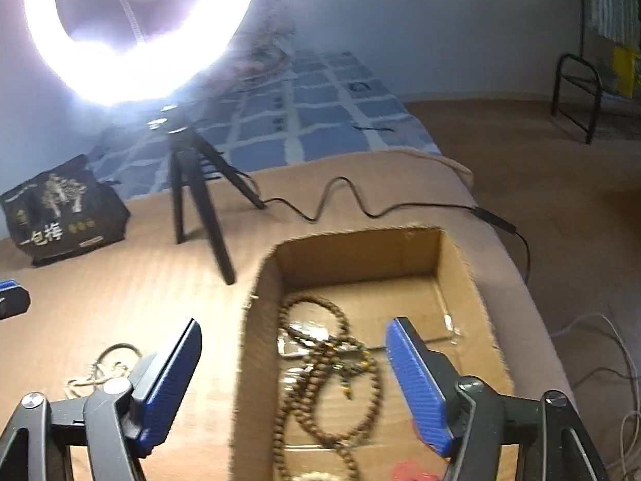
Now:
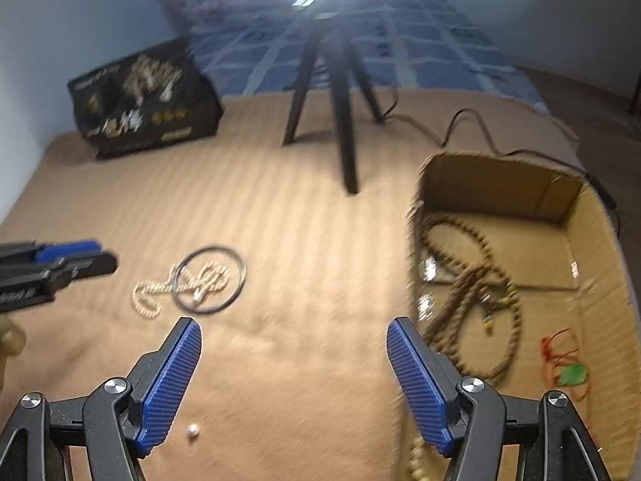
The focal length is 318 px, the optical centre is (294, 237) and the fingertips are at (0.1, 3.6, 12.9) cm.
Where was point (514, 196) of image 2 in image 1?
[371, 261]
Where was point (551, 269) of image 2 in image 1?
[420, 323]
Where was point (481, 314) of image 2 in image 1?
[339, 380]
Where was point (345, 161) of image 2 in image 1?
[218, 256]
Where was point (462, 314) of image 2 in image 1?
[317, 384]
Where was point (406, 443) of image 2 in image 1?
out of view
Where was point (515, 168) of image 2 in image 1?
[363, 236]
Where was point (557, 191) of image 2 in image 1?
[416, 247]
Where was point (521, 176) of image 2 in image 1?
[372, 242]
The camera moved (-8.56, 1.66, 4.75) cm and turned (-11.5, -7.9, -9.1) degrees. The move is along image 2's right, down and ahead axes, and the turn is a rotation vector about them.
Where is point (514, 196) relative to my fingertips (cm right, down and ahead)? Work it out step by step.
Same point in image 1: (371, 261)
Lens distortion: too large to triangulate
Depth ≈ 23.4 cm
Right of the camera ≈ 19.8 cm
Down from the camera ≈ -3.8 cm
From the fingertips = (right, down, depth) - fingertips = (19.8, -3.8, 23.4) - (0.1, 3.6, 12.9) = (19.7, -7.4, 10.5) cm
Between the fingers? no
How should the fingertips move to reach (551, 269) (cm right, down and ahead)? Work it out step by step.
Same point in image 1: (420, 323)
Lens distortion: too large to triangulate
Depth ≈ 20.7 cm
Right of the camera ≈ 22.3 cm
Down from the camera ≈ 2.8 cm
From the fingertips = (right, down, depth) - fingertips = (22.3, 2.8, 20.7) - (0.1, 3.6, 12.9) = (22.2, -0.8, 7.8) cm
Between the fingers? no
